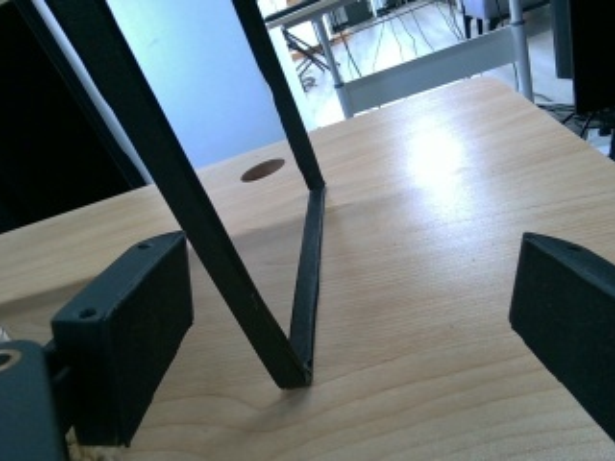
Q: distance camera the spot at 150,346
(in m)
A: Looks like 0.076 meters.
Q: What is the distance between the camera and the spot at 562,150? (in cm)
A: That's 25.8 centimeters.
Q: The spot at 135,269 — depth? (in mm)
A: The camera is 76 millimeters from the spot at 135,269.
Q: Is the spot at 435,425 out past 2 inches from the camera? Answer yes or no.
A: yes
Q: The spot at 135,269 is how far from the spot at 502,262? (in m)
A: About 0.169 meters.
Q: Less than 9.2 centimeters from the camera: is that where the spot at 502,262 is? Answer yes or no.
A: no
